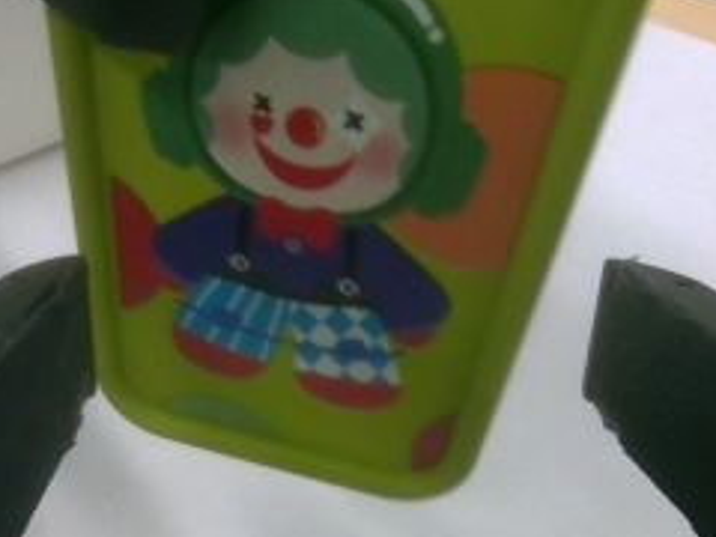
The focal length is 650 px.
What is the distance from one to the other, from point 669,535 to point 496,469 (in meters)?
0.044

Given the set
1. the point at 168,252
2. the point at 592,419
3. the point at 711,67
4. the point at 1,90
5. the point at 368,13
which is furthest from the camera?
the point at 711,67

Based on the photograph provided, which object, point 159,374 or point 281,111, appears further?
point 159,374

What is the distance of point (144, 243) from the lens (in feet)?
0.281

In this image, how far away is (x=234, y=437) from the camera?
4.76 inches

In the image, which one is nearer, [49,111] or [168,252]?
[168,252]

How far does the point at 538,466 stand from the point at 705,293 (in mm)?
102

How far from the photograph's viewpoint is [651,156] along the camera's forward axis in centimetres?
28.9

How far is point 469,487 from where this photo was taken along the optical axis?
18.7 centimetres

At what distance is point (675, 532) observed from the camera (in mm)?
180

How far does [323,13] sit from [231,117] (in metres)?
0.016

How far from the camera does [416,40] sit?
0.065 meters

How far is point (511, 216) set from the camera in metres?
0.077

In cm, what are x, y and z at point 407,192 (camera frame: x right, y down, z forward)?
(0.5, -0.9, 7.4)

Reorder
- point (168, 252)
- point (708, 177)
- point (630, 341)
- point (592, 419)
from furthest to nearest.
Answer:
point (708, 177) → point (592, 419) → point (630, 341) → point (168, 252)

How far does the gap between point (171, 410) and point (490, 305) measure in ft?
0.227

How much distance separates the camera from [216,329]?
0.091 meters

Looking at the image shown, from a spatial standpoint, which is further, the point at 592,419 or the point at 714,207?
the point at 714,207

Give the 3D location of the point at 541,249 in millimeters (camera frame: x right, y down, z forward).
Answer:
(21, -2, 77)

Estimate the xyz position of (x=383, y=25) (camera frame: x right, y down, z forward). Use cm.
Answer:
(0.2, -2.4, 6.5)

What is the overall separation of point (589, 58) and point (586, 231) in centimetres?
20.4

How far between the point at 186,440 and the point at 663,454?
81mm

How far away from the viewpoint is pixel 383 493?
0.396 ft
